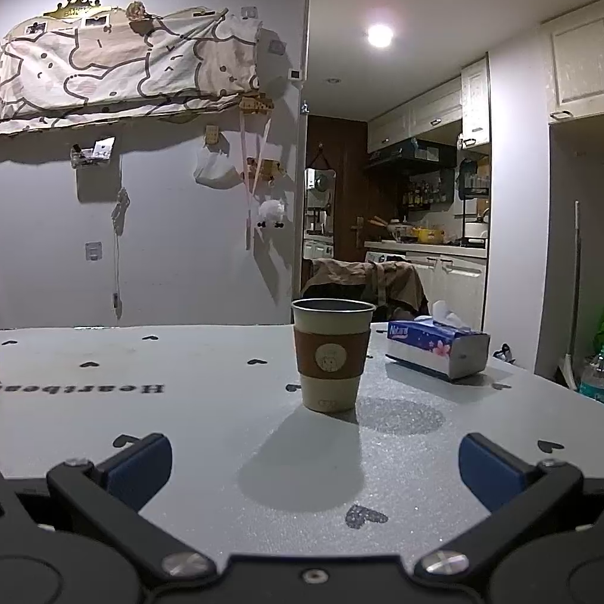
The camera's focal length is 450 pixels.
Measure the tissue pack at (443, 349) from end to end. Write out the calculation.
Real size ≈ 14.3 cm
Opposite edges: (388, 334), (486, 362)
Size in pixels = √((486 - 388)² + (362 - 334)²) = 102 px
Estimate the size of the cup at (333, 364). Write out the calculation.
Real size ≈ 12.0 cm
Opposite edges: (333, 299), (333, 412)
Size in pixels = 412 - 299 = 113 px
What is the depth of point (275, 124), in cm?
137.0
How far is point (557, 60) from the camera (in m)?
1.438
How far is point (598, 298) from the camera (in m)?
1.811
